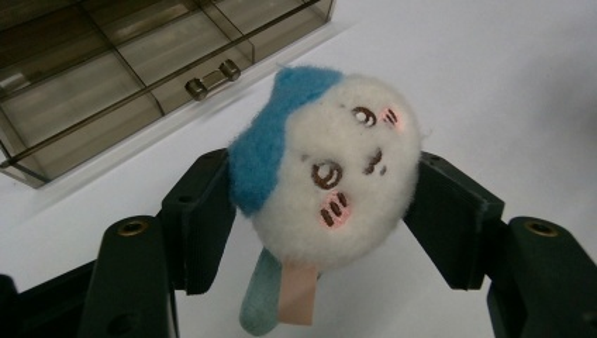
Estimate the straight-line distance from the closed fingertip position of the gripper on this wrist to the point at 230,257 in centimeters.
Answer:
8.3

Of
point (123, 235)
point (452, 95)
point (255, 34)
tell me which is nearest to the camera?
point (123, 235)

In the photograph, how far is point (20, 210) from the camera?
0.529ft

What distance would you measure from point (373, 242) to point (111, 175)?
161 millimetres

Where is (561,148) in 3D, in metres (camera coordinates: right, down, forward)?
(0.191, -0.015, 0.220)

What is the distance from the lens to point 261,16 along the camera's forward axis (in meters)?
0.237

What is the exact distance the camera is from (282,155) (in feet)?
0.234

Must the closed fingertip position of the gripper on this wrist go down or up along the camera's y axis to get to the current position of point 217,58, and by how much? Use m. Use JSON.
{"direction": "up", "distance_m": 0.069}

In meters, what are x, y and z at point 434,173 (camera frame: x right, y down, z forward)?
(0.036, 0.001, 0.080)

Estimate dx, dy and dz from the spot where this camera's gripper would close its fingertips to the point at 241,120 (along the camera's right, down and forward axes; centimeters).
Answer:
(-4.7, -3.4, 8.7)

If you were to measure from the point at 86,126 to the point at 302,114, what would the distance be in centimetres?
13.9

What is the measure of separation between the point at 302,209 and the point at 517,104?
0.786 feet

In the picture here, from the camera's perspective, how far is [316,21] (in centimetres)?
23.3

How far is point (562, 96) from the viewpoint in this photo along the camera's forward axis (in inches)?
9.50

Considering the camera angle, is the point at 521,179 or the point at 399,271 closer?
the point at 399,271

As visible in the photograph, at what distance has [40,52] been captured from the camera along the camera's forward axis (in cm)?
19.7

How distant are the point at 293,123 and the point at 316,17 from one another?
0.613ft

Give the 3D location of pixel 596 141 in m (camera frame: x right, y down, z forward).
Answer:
(0.222, -0.021, 0.227)

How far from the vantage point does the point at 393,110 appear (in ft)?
0.272

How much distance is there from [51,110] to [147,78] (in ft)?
0.192

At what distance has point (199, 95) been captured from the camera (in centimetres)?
18.5

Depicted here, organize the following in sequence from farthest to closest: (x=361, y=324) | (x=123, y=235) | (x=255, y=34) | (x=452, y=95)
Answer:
(x=452, y=95)
(x=255, y=34)
(x=361, y=324)
(x=123, y=235)

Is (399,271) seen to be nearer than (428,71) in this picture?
Yes

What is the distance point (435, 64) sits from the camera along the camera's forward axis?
0.239 meters

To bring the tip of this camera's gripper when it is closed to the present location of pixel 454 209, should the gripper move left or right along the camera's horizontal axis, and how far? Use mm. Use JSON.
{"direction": "right", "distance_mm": 28}

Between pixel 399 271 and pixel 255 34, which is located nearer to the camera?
pixel 399 271
